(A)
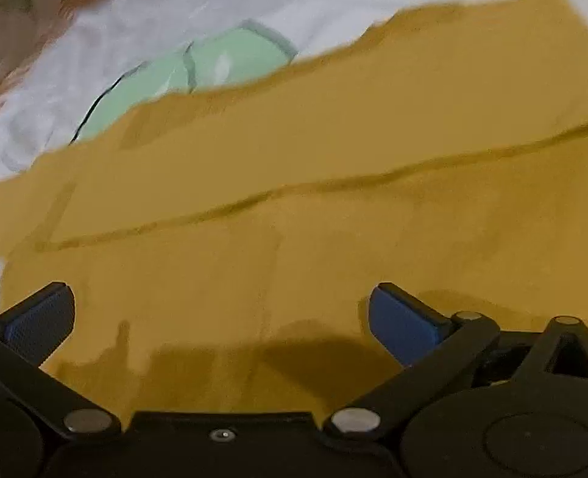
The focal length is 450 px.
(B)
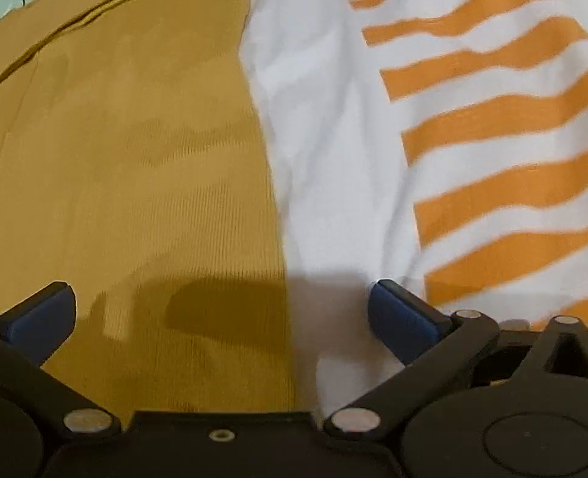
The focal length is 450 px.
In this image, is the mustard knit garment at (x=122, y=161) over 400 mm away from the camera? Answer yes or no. No.
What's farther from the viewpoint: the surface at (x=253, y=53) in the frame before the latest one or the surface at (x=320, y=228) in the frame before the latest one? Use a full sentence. Comparing the surface at (x=253, y=53) in the frame before the latest one with the surface at (x=320, y=228) in the frame before the latest one, the object at greater depth is the surface at (x=253, y=53) in the frame before the latest one.
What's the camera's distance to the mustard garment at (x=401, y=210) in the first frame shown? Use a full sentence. Along the camera's viewing axis, the mustard garment at (x=401, y=210) in the first frame shown is 187 mm out.
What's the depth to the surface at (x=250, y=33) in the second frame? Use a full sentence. The surface at (x=250, y=33) in the second frame sits 218 mm from the camera.
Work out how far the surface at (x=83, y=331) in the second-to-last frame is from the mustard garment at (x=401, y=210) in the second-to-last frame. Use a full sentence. As the crow flies, the surface at (x=83, y=331) in the second-to-last frame to the mustard garment at (x=401, y=210) in the second-to-last frame is 163 mm.
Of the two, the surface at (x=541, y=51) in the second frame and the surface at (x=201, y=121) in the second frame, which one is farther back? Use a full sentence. Comparing the surface at (x=201, y=121) in the second frame and the surface at (x=541, y=51) in the second frame, the more distant object is the surface at (x=201, y=121) in the second frame.
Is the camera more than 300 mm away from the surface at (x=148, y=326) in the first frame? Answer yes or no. No.
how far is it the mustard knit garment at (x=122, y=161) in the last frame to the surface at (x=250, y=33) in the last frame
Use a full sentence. The Euclidean distance from the mustard knit garment at (x=122, y=161) in the last frame to the surface at (x=250, y=33) in the last frame measures 94 mm.
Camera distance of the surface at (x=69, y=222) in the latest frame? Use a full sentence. The surface at (x=69, y=222) in the latest frame has a depth from the camera of 196 mm.
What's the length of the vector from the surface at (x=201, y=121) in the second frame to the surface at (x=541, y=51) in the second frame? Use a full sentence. Taking depth into account, the surface at (x=201, y=121) in the second frame and the surface at (x=541, y=51) in the second frame are 150 mm apart.
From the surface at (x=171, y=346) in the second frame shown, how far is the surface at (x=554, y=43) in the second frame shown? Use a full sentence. distance from the surface at (x=171, y=346) in the second frame shown to the surface at (x=554, y=43) in the second frame shown is roughly 185 mm
